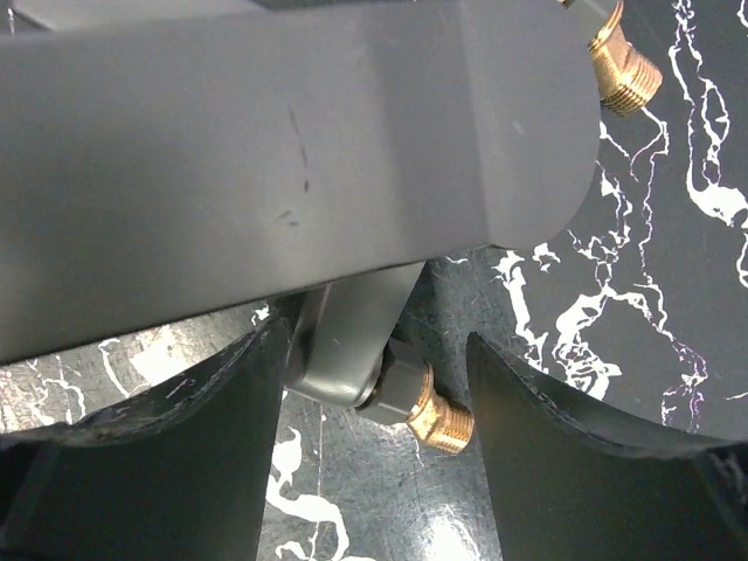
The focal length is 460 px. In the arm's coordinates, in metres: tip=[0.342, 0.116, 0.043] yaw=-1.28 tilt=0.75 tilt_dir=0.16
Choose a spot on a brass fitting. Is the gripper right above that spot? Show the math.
Brass fitting: pixel (440, 423)
Where the gripper would land: (373, 345)
Error right in the picture ≈ 0.027 m
Error up in the picture ≈ -0.036 m
Picture right, in the arm's axes = (cos(yaw), sin(yaw)) = (cos(-1.28), sin(-1.28)) = (0.287, -0.958)
Picture up, in the arm's axes = (-sin(yaw), cos(yaw)) = (0.958, 0.287)
Move = error right × picture right + error up × picture up = 0.027 × (0.287, -0.958) + (-0.036) × (0.958, 0.287) = (-0.027, -0.036) m
New position = tip + move = (0.342, 0.116) + (-0.027, -0.036) = (0.315, 0.080) m
Length of the move = √((-0.027)² + (-0.036)²) = 0.045 m
Lined up (within 0.02 m)? 0.045 ≥ 0.02, so no
